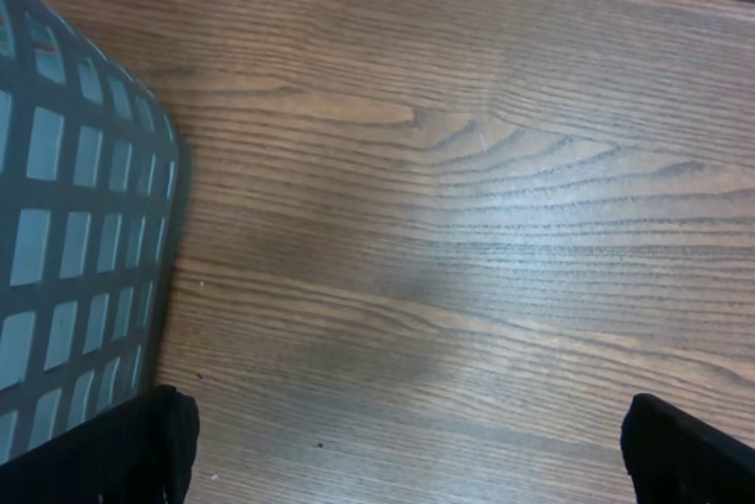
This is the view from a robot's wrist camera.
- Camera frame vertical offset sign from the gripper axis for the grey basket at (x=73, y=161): up
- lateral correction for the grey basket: left by 0.12 metres
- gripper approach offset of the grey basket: 0.09 metres
